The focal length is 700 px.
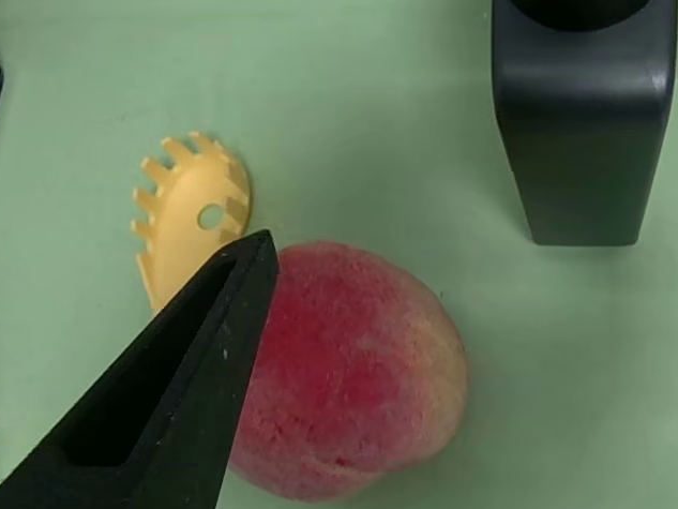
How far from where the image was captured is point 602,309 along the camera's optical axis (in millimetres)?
215

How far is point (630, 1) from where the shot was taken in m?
0.118

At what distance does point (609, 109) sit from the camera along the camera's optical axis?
0.125 m

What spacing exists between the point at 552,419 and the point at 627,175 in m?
0.092

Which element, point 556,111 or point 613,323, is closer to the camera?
point 556,111

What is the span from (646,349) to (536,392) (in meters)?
0.038

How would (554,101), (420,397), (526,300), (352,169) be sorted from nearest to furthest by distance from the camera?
1. (554,101)
2. (420,397)
3. (526,300)
4. (352,169)

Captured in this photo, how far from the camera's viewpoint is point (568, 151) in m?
0.142

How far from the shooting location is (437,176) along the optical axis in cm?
24.8

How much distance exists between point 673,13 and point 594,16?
0.056 feet

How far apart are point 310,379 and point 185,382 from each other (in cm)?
6.6

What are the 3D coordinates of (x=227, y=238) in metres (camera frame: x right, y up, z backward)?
(-0.037, 0.005, -0.257)

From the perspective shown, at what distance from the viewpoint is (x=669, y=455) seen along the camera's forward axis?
0.195 metres

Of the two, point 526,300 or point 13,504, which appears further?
point 526,300

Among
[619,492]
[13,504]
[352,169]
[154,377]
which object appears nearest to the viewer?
[13,504]

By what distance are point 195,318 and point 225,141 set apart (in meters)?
0.179

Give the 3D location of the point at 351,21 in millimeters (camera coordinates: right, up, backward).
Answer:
(6, 90, -280)

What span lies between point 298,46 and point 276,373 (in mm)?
163

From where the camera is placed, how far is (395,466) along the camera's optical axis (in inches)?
6.82

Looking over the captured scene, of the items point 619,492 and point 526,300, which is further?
point 526,300

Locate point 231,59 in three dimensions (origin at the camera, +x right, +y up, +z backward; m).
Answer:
(-0.040, 0.076, -0.291)

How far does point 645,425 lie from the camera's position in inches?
7.88

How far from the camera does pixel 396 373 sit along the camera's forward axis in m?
0.166
